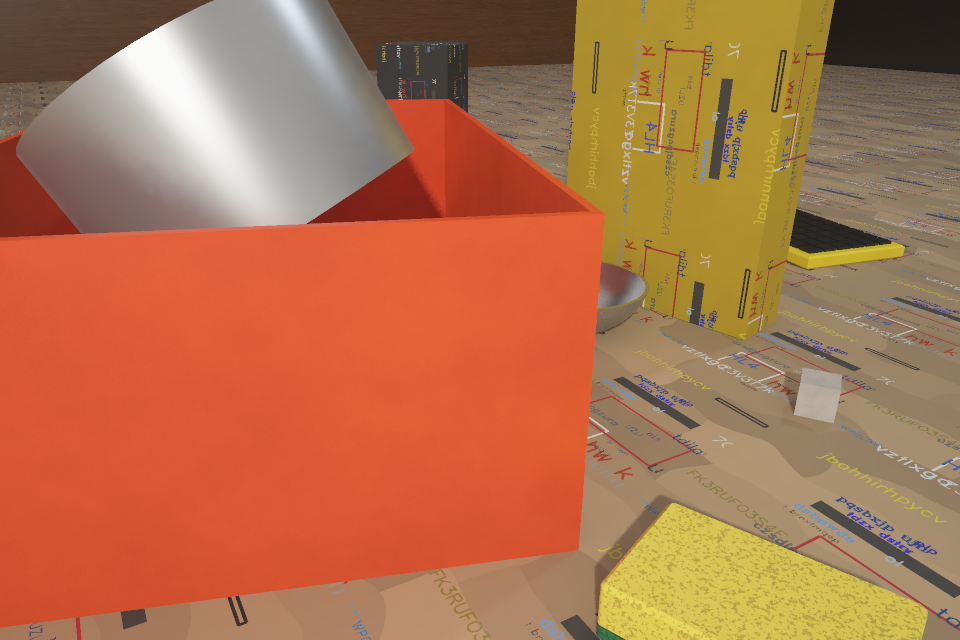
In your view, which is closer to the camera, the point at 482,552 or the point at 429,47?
the point at 482,552

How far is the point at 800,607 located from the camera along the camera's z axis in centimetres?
28.6

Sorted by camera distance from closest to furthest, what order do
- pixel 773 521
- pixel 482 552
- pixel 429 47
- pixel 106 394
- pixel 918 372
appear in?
pixel 106 394 < pixel 482 552 < pixel 773 521 < pixel 918 372 < pixel 429 47

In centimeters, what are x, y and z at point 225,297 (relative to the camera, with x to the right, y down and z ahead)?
(-9.6, -0.8, 27.3)

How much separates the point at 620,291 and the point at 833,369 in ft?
0.586

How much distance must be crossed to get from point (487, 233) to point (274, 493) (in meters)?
0.144

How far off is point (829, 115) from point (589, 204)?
1.826m

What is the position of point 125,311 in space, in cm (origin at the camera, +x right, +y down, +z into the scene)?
(-13.1, -0.3, 26.8)

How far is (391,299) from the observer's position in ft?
0.941

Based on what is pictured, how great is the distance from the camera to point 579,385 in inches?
12.60

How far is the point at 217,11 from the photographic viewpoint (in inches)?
11.75

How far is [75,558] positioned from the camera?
304mm

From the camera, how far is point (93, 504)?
0.972 feet

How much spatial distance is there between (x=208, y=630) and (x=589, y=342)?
20.4cm

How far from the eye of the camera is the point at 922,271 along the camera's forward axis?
745 millimetres

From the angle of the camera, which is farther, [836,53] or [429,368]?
[836,53]

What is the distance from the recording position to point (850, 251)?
0.760 metres
